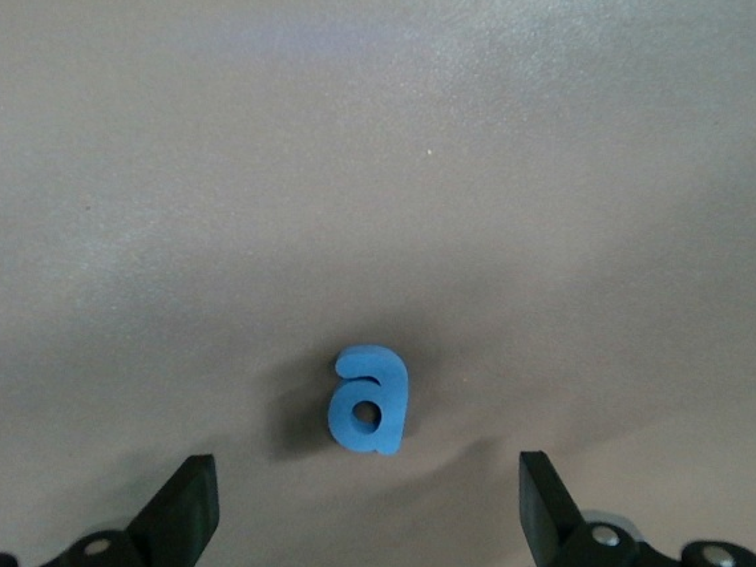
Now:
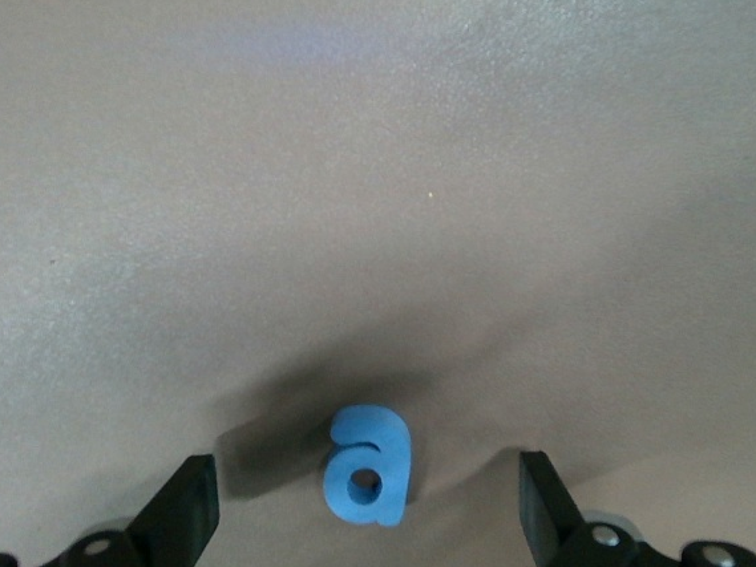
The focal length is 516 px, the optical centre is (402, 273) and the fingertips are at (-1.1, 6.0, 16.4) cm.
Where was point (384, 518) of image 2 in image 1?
[383, 448]
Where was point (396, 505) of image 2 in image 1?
[394, 436]
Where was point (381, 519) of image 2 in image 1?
[381, 449]
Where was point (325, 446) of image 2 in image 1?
[330, 380]
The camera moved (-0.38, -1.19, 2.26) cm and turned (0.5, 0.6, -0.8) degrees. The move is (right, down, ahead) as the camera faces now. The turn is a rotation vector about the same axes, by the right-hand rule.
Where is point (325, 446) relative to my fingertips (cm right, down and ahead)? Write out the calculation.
Same point in image 1: (330, 380)
Lens distortion: small
Corrected for the turn = (330, 380) rotated by (-0.5, -0.6, 0.8) degrees = (323, 384)
Disparity in y = 384 - 446 = -62 px
Pixels from centre = 384 - 273 = 111 px
Depth = (focal length × move down - pixels from centre × move ahead) / disparity = (516 × (-1.19) - 111 × 2.26) / (-62) = (-614.04 - 250.86) / (-62) = -864.9 / (-62) = 13.9 cm
Right of the camera = (x - centre x) × depth / focal length = (325 - 402) × 13.9 / 516 = -2.1 cm
Down from the camera = (y - centre y) × depth / focal length = (446 - 273) × 13.9 / 516 = 4.7 cm
Offset = (right, down, depth) - fingertips = (-2.1, 4.7, 13.9) - (-1.1, 6.0, 16.4) = (-1.0, -1.3, -2.5) cm
Between the fingers? maybe
